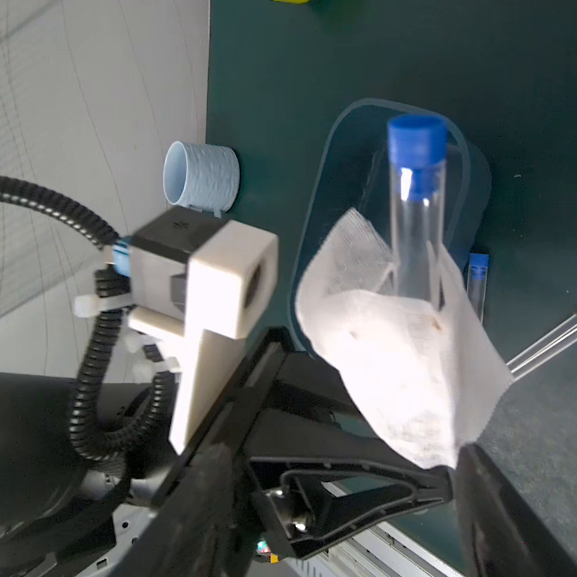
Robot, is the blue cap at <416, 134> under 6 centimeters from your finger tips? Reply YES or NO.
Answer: NO.
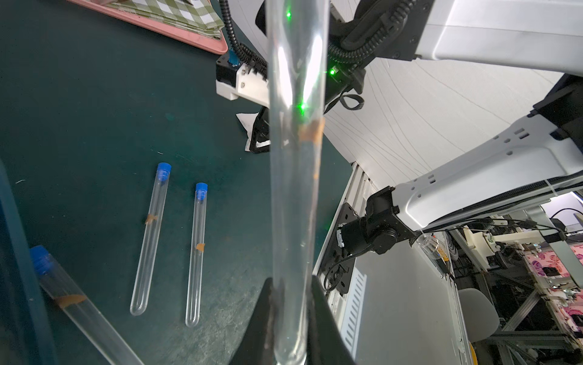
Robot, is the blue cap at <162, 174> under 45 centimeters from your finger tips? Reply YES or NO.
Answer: YES.
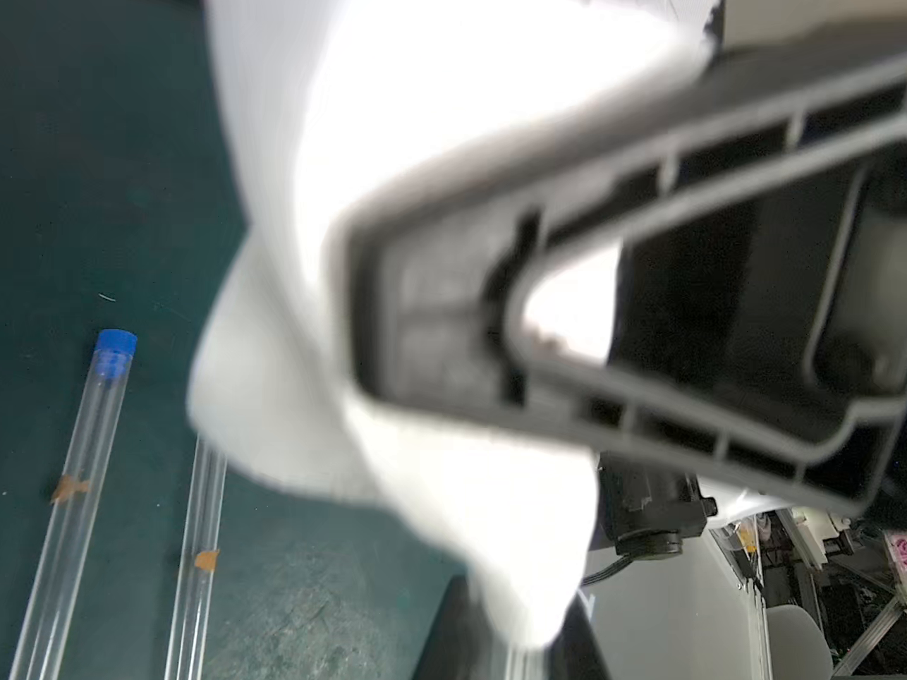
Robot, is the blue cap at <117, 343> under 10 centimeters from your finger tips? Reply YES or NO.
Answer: NO.
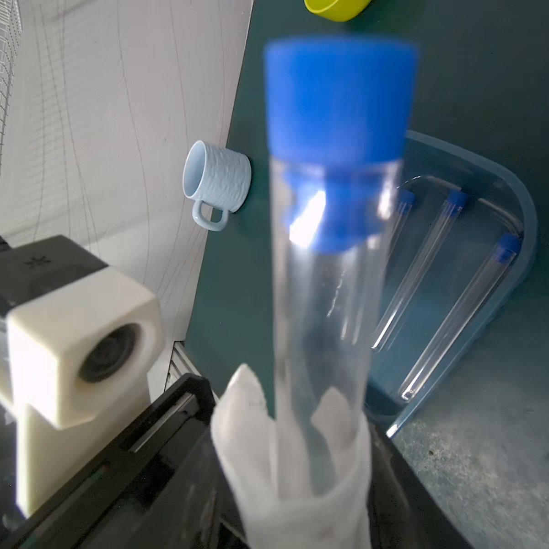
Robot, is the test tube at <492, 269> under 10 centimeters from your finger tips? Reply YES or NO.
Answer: NO.
